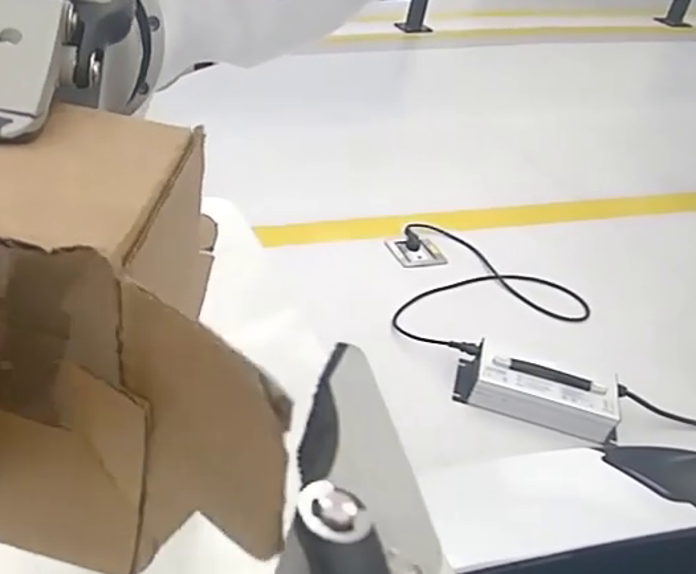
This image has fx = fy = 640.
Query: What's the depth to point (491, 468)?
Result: 30.7 inches
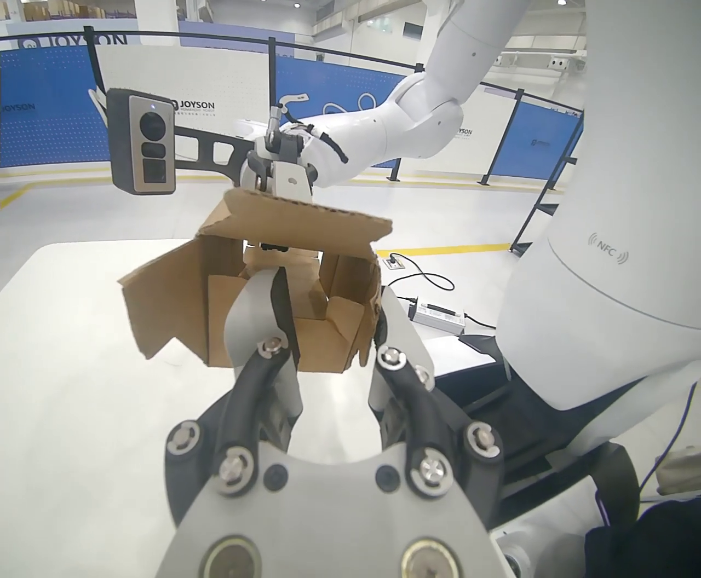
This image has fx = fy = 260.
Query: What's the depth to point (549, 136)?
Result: 127.5 inches
